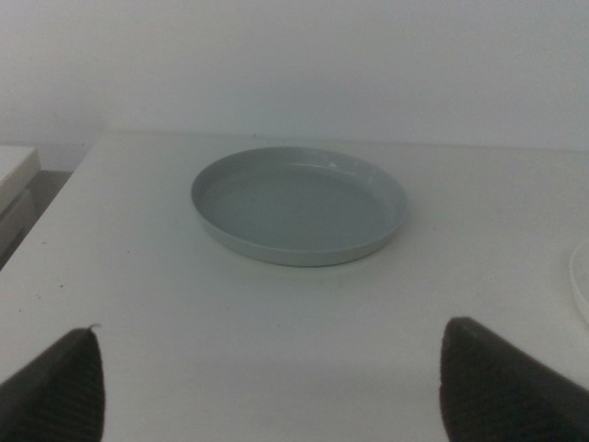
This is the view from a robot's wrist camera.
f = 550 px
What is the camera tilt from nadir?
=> about 59°
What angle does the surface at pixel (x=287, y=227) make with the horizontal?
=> about 0°
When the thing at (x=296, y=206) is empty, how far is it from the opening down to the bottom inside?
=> about 18 mm
